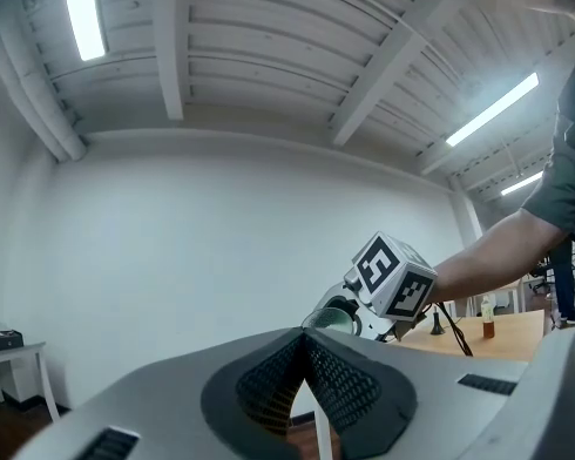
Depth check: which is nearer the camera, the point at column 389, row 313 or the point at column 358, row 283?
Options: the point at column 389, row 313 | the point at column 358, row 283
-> the point at column 389, row 313
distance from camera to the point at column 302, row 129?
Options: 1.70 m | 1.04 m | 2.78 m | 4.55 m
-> 1.70 m
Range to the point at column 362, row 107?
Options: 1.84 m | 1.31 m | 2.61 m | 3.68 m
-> 1.31 m
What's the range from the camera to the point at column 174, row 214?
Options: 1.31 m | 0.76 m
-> 1.31 m
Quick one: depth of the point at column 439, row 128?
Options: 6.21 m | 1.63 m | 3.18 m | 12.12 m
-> 1.63 m
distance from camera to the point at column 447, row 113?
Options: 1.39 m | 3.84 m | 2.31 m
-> 1.39 m
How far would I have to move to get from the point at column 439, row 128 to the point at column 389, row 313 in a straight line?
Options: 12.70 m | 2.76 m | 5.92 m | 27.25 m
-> 2.76 m
